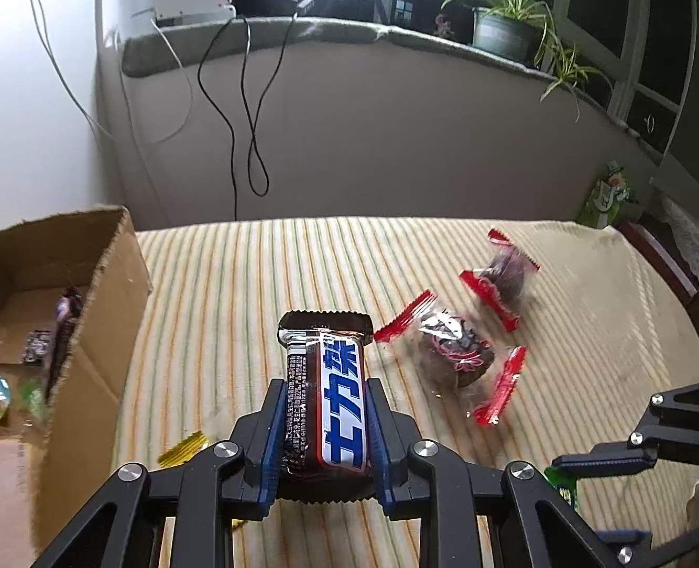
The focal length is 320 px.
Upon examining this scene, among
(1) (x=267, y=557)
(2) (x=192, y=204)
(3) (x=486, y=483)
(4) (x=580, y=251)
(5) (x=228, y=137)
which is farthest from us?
(2) (x=192, y=204)

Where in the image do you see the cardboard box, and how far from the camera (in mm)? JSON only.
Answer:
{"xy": [85, 333], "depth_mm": 103}

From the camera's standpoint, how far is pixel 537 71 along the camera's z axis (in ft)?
1.625

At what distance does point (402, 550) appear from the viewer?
10.7 centimetres

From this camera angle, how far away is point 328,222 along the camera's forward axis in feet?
0.913

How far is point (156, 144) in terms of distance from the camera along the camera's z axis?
45.9 centimetres

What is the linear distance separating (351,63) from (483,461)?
1.811 feet

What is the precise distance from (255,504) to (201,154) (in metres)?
0.575

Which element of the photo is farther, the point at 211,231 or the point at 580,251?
the point at 580,251

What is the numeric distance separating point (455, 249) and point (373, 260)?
0.081 metres

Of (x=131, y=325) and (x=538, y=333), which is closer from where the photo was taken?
(x=131, y=325)

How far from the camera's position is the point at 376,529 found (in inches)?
4.51

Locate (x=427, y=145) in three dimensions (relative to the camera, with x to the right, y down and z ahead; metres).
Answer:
(0.154, -0.269, 0.574)

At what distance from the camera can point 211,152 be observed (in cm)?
50.2

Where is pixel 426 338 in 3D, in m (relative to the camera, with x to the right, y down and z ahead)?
(0.044, 0.030, 0.179)

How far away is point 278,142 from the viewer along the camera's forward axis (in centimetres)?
51.4

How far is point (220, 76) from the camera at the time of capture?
41.0 centimetres

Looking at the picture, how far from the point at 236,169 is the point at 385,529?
1.887ft
